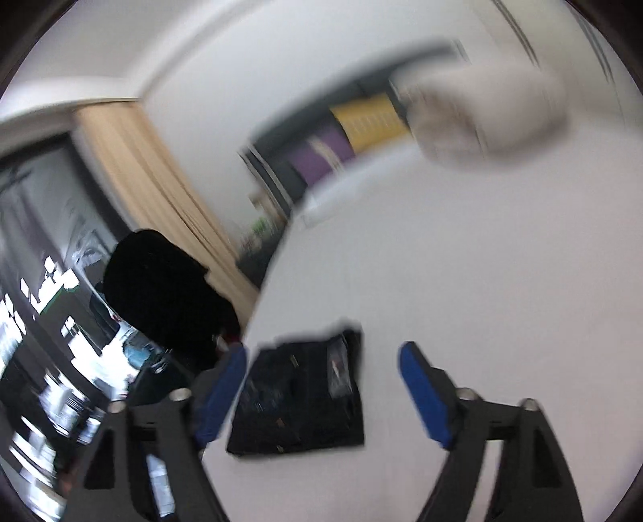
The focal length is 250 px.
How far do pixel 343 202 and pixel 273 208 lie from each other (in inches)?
32.65

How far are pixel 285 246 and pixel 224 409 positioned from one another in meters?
1.131

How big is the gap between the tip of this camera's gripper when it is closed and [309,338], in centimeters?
38.0

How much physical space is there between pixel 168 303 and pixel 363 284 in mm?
1134

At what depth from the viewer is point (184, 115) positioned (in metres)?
1.550

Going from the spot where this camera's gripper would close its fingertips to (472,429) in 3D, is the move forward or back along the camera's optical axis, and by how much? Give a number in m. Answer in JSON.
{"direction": "back", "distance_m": 0.073}

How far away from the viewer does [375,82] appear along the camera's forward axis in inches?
55.58

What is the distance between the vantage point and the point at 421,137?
94.1 cm

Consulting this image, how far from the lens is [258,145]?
165.8cm

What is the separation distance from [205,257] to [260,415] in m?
1.542

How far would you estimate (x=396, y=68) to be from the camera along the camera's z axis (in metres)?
1.331

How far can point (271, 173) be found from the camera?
68.91 inches

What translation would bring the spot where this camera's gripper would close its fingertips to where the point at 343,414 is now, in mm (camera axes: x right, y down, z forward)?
(26, 149, 164)

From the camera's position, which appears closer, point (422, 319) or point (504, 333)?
point (504, 333)

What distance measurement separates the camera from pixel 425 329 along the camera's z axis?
0.357m

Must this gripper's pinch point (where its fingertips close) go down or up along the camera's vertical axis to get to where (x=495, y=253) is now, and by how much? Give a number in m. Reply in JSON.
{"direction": "up", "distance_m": 0.072}

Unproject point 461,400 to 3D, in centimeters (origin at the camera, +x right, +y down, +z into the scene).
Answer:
(4.9, 4.4, 7.0)

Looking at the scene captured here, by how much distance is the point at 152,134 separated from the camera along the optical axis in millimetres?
1547

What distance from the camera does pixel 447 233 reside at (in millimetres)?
511

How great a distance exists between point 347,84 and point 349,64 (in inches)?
7.09

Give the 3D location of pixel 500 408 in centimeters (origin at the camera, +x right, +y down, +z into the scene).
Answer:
(6.3, 4.8, 6.3)

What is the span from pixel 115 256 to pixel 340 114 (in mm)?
1639

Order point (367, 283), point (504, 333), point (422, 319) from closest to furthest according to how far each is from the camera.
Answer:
point (504, 333), point (422, 319), point (367, 283)

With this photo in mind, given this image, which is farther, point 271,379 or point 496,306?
point 271,379

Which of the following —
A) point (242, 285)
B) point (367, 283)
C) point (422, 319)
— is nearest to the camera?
point (422, 319)

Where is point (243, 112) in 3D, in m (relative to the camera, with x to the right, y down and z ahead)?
(-0.616, -1.247, 1.571)

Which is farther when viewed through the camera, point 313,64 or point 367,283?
point 313,64
